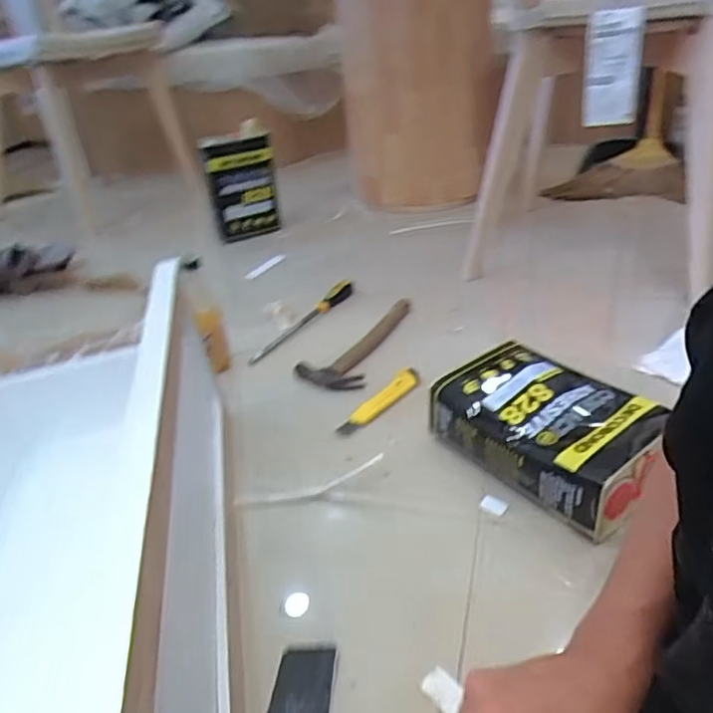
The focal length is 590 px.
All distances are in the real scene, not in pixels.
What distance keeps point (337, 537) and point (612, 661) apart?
1.227 feet

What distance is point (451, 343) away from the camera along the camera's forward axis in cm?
99.1

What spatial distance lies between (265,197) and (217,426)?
0.86 metres

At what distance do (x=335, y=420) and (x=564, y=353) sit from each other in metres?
0.75

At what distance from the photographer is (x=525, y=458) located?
2.080 ft

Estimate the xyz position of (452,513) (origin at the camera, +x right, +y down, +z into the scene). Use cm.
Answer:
(10.9, 17.7, 66.7)

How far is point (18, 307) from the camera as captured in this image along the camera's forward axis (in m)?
1.18

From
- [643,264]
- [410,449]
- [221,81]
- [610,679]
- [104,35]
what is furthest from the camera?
[221,81]

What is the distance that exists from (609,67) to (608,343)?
2.164 ft

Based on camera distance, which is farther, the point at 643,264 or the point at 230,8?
the point at 230,8

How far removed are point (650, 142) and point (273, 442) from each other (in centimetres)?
141.0

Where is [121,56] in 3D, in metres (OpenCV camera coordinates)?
(-0.762, -0.975, 1.914)

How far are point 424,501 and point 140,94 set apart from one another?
77.17 inches

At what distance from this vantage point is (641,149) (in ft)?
5.24

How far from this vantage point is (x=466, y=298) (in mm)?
1107

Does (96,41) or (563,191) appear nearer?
(563,191)

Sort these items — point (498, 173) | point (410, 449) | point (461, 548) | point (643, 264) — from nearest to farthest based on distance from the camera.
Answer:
point (461, 548) < point (410, 449) < point (498, 173) < point (643, 264)

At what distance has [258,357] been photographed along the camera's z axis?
982 mm

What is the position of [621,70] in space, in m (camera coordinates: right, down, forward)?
(0.425, -0.458, 0.943)

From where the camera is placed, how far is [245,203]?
4.794 feet

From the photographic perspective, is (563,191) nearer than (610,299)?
No

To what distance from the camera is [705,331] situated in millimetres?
198

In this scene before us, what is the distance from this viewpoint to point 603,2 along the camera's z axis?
0.92m
